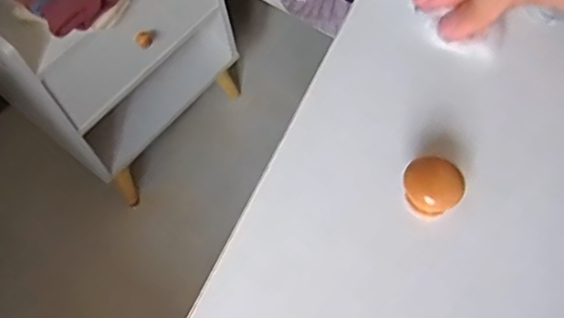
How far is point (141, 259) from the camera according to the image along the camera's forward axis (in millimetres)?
1144

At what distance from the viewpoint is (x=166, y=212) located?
1.167m

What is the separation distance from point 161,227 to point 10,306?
27.0 centimetres

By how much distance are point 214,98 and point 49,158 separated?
306 millimetres

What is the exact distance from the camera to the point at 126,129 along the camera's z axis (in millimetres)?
1013

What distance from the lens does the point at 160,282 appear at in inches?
45.05

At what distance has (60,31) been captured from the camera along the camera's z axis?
0.766m

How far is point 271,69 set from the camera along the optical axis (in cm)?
119.8

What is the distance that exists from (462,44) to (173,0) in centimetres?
69.8

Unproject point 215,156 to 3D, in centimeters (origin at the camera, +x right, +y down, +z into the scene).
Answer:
(-12.5, -0.6, 120.2)

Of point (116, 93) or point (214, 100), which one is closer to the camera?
point (116, 93)

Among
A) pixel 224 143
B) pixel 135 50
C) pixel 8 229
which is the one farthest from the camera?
pixel 224 143

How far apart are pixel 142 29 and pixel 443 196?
2.432 ft

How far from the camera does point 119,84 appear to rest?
92.5 centimetres

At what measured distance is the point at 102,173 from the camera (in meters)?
1.018

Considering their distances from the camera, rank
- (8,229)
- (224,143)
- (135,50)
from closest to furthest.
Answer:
(135,50), (8,229), (224,143)

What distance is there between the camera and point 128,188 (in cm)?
113.0

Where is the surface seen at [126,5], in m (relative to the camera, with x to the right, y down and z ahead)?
(-0.202, -0.201, 0.812)

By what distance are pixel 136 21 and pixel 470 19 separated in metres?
0.686

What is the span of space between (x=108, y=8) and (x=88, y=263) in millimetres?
512

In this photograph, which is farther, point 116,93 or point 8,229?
point 8,229

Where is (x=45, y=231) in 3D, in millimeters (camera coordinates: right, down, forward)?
(-404, 122, 1110)
